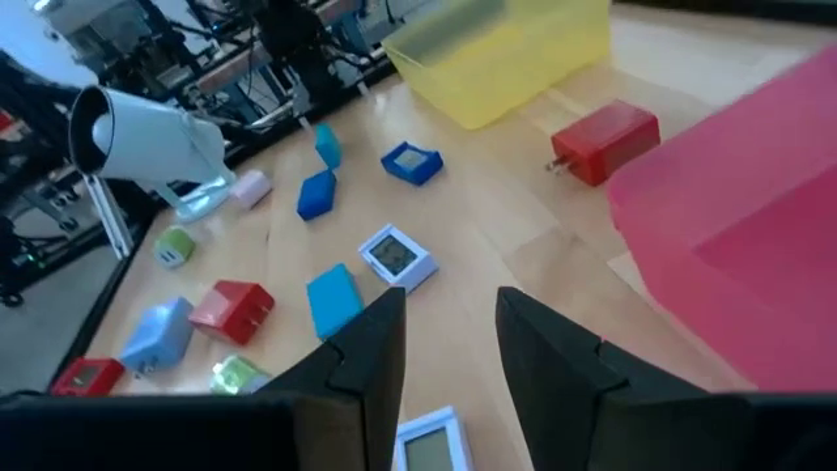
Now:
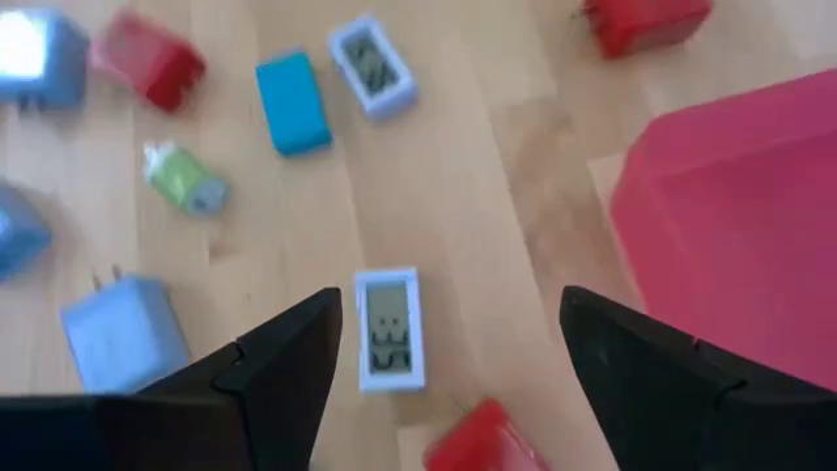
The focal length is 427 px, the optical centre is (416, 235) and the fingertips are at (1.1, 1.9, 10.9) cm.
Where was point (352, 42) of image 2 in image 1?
[378, 245]
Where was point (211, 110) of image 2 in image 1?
[276, 336]
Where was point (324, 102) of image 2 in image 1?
[361, 295]
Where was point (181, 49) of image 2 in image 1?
[252, 289]
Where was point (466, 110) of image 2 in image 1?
[482, 263]
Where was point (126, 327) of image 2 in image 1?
out of view
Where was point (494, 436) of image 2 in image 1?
out of view
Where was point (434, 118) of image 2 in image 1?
[455, 277]
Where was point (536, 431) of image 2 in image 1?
out of view
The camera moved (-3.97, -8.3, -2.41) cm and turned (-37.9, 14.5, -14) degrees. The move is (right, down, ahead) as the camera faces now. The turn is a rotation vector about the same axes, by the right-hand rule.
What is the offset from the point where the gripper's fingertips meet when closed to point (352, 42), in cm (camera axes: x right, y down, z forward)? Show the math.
In image 1: (378, 245)
Lens distortion: small
With the camera's turn undone = (378, 245) rotated by (37.9, -14.5, 14) degrees = (277, -123)
Parallax in y = -123 − 42 = -165 px
Pixels from centre = -123 − 235 = -358 px
Depth = (focal length × move down − pixels from centre × move ahead) ÷ parallax = (427 × (-8.3) − (-358) × (-2.41)) ÷ (-165) = (-3544.1 − 862.78) ÷ (-165) = -4406.88 ÷ (-165) = 26.7 cm
Right of the camera = (x − centre x) × depth ÷ focal length = (352 − 416) × 26.7 ÷ 427 = -4.0 cm
Down from the camera = (y − centre y) × depth ÷ focal length = (42 − 235) × 26.7 ÷ 427 = -12.1 cm
From the fingertips = (right, down, depth) − fingertips = (-4.0, -12.1, 26.7) − (1.1, 1.9, 10.9) = (-5.1, -14.0, 15.8) cm
Is that point where the fingertips would close? no
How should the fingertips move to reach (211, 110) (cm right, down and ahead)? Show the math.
In image 1: (276, 336)
Lens distortion: small
With the camera's turn undone = (276, 336) rotated by (37.9, -14.5, 14) degrees = (130, -32)
Parallax in y = -32 − 110 = -142 px
Pixels from centre = -32 − 235 = -267 px
Depth = (focal length × move down − pixels from centre × move ahead) ÷ parallax = (427 × (-8.3) − (-267) × (-2.41)) ÷ (-142) = (-3544.1 − 643.47) ÷ (-142) = -4187.57 ÷ (-142) = 29.5 cm
Right of the camera ≈ -14.3 cm
Down from the camera ≈ -8.6 cm
From the fingertips = (right, down, depth) − fingertips = (-14.3, -8.6, 29.5) − (1.1, 1.9, 10.9) = (-15.4, -10.5, 18.6) cm
Is that point where the fingertips would close? no
